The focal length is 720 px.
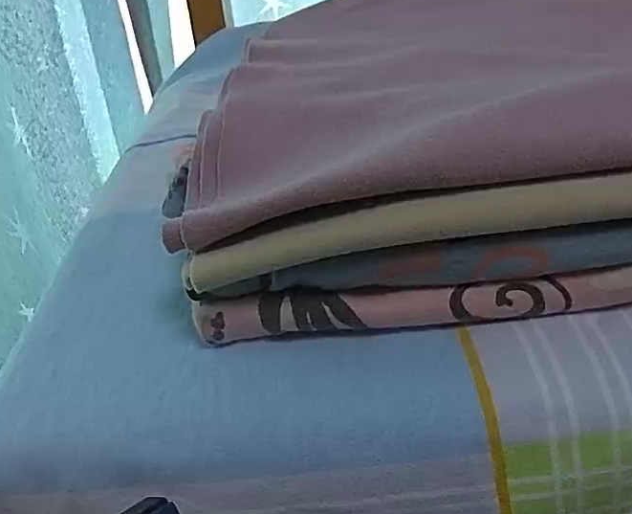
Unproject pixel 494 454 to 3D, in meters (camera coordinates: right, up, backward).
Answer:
(0.044, -0.049, -0.168)

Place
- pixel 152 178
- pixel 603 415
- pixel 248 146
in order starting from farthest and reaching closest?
pixel 152 178 → pixel 248 146 → pixel 603 415

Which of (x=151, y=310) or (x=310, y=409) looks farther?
(x=151, y=310)

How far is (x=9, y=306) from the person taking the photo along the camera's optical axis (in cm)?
54.7

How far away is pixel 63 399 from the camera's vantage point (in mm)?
193

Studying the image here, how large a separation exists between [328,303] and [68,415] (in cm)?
7.9

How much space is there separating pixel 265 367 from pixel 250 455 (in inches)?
1.06

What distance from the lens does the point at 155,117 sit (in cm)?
37.6

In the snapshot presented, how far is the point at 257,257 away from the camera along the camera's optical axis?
186 mm

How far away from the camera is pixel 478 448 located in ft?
0.554

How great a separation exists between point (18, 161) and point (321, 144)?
0.338 metres

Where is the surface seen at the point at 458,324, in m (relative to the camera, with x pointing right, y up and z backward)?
(0.039, -0.018, -0.193)

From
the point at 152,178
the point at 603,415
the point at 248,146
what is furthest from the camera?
the point at 152,178

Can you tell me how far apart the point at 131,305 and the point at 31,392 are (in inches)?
1.72

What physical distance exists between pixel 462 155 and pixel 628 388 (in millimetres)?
73

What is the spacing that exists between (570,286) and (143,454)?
123 millimetres

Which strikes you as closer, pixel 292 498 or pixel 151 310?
pixel 292 498

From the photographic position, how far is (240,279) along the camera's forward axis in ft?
0.622

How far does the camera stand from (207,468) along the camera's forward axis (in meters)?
0.173

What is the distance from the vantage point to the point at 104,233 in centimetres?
27.0

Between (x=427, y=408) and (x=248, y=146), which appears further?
(x=248, y=146)

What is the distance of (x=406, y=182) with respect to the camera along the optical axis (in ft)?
0.581

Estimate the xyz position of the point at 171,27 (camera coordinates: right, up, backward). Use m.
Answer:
(-0.105, 0.164, -0.485)
